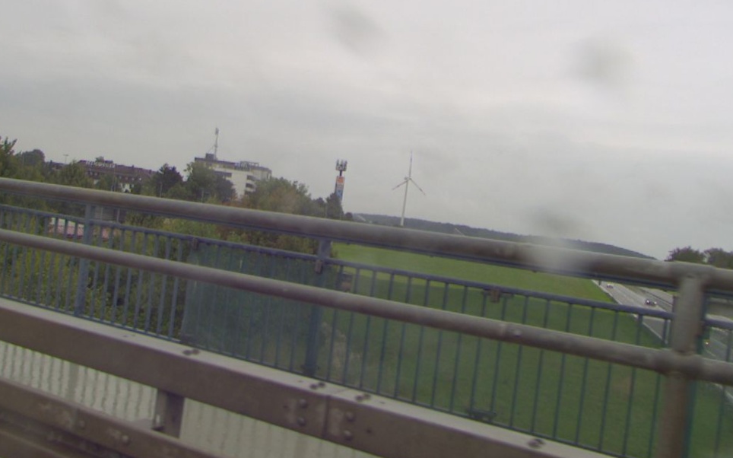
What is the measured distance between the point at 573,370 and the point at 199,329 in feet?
9.42

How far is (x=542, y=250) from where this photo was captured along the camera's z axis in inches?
96.1

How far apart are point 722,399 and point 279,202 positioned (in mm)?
45972

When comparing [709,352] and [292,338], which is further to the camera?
[292,338]

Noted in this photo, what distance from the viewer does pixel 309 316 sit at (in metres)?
5.59

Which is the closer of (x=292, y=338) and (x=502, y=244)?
(x=502, y=244)

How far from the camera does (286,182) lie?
54.5m

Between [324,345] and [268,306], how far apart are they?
0.59 m

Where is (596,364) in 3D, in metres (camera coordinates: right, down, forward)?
(1.38, 0.79, 4.78)

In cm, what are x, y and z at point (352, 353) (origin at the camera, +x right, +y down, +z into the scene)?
(-11, 86, 543)

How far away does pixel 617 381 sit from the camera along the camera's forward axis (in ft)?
15.5

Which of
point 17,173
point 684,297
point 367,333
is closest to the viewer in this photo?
point 367,333

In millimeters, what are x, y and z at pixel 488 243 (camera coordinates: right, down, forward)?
(394, 44, 2548)

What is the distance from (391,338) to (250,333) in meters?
1.18

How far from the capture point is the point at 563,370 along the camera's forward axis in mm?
4836

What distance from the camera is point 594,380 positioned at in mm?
4790

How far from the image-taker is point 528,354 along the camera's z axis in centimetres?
491

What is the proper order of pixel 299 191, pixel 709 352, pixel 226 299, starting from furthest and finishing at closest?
pixel 299 191 > pixel 226 299 > pixel 709 352

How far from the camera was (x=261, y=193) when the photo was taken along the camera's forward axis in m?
57.6

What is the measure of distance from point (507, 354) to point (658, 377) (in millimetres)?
862

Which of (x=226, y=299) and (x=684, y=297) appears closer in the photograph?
(x=226, y=299)

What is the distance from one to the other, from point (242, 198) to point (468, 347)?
45921 mm

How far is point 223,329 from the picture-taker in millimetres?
5950
